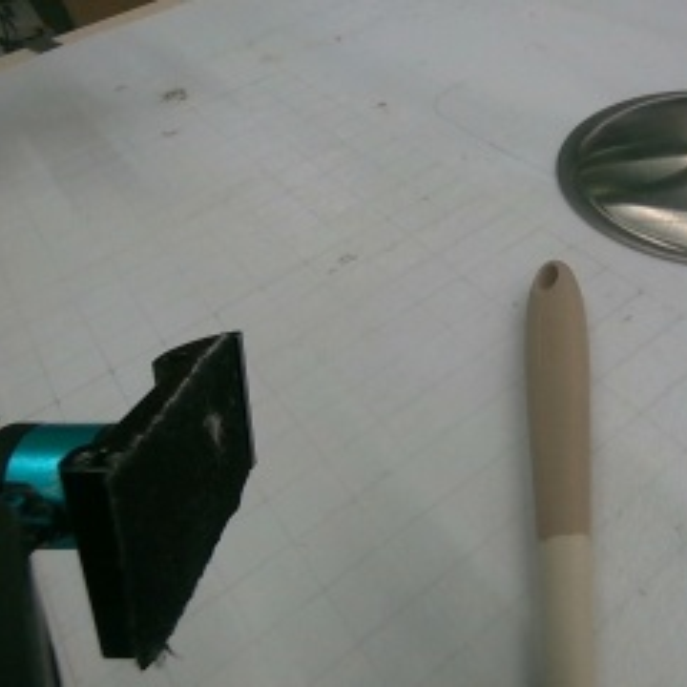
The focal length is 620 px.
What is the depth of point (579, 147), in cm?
32.4
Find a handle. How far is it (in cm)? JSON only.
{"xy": [556, 339], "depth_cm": 22.0}
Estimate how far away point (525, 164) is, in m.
0.324
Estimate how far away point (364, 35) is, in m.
0.464
